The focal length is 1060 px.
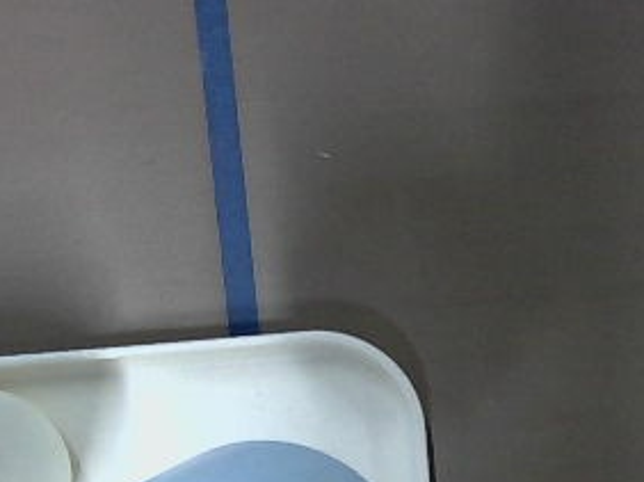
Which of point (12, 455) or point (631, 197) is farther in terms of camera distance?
point (631, 197)

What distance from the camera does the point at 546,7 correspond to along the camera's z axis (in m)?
0.331

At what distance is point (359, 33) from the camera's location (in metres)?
0.334

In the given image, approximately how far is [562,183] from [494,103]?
33mm

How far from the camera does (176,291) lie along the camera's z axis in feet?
1.123

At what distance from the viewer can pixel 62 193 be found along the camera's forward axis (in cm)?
34.1

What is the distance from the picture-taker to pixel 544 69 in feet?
1.091

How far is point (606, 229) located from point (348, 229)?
82 millimetres

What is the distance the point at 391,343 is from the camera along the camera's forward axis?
13.45 inches

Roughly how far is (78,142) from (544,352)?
162mm

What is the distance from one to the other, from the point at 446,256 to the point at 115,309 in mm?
108

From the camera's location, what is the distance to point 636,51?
0.331 meters

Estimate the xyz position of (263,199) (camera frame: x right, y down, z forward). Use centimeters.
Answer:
(-1.8, -1.3, 33.9)

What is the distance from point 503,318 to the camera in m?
0.339

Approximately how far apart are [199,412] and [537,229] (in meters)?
0.124

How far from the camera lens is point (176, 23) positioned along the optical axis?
1.101ft

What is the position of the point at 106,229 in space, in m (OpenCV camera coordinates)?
(-0.068, -0.003, 0.342)

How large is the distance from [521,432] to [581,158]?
0.297 feet

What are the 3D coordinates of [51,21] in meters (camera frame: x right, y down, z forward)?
(-0.083, -0.067, 0.337)
